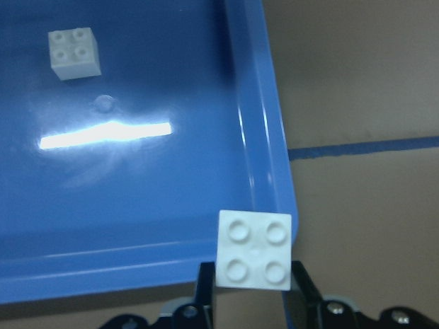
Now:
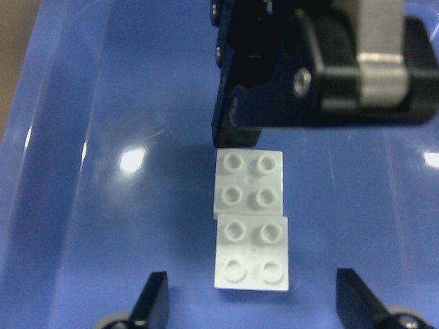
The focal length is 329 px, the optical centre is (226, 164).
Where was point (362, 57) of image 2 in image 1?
out of view
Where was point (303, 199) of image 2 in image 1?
[117, 62]
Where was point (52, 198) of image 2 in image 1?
out of view
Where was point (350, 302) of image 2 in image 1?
on the gripper
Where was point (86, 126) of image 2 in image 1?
out of view
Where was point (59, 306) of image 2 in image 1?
out of view
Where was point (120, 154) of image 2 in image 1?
out of view
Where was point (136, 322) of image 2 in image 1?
on the gripper
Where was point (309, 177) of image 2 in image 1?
[122, 49]
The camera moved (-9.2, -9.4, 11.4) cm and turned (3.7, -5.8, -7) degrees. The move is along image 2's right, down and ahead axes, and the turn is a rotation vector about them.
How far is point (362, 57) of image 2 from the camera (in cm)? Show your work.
In image 1: out of view, so can't triangulate
Estimated depth ≈ 5.8 cm
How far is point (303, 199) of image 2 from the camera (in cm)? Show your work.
In image 1: (117, 62)
Lens distortion: small
With the camera's turn undone = (117, 62) rotated by (-3.7, 5.8, 7) degrees = (166, 77)
Parallax in x = 166 − 303 = -137 px
Pixels from centre = 166 − 226 = -60 px
Depth = (focal length × move right − pixels from centre × move ahead) ÷ parallax = (329 × (-9.2) − (-60) × 11.4) ÷ (-137) = (-3026.8 − (-684)) ÷ (-137) = -2342.8 ÷ (-137) = 17.1 cm
